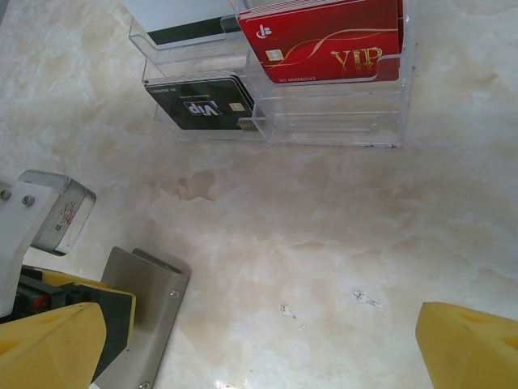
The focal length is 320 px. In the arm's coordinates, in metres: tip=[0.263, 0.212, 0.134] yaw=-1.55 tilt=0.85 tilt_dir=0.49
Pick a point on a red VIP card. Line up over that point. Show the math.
Red VIP card: pixel (324, 41)
Where the gripper would land: (351, 303)
Error right in the image ≈ 0.010 m, ignoring height (the point only appears left of the landing spot because of the viewpoint)
Error up in the image ≈ 0.148 m
Image right, in the arm's axes = (cos(yaw), sin(yaw)) = (cos(-1.55), sin(-1.55)) = (0.021, -1.000)
Image up, in the arm's axes = (-sin(yaw), cos(yaw)) = (1.000, 0.021)
Move = error right * image right + error up * image up = 0.010 * (0.021, -1.000) + 0.148 * (1.000, 0.021) = (0.148, -0.007) m
Target = tip + move = (0.263, 0.212) + (0.148, -0.007) = (0.411, 0.205) m
Length of the move = sqrt(0.148^2 + (-0.007)^2) = 0.148 m
Already lined up (within 0.02 m)? 0.148 >= 0.02, so no
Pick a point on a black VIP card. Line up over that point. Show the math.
Black VIP card: pixel (198, 100)
Where the gripper would land: (351, 303)
Error right in the image ≈ -0.095 m
Error up in the image ≈ 0.150 m
Image right, in the arm's axes = (cos(yaw), sin(yaw)) = (cos(-1.55), sin(-1.55)) = (0.021, -1.000)
Image up, in the arm's axes = (-sin(yaw), cos(yaw)) = (1.000, 0.021)
Move = error right * image right + error up * image up = -0.095 * (0.021, -1.000) + 0.150 * (1.000, 0.021) = (0.148, 0.098) m
Target = tip + move = (0.263, 0.212) + (0.148, 0.098) = (0.411, 0.310) m
Length of the move = sqrt(0.148^2 + 0.098^2) = 0.178 m
Already lined up (within 0.02 m)? 0.178 >= 0.02, so no
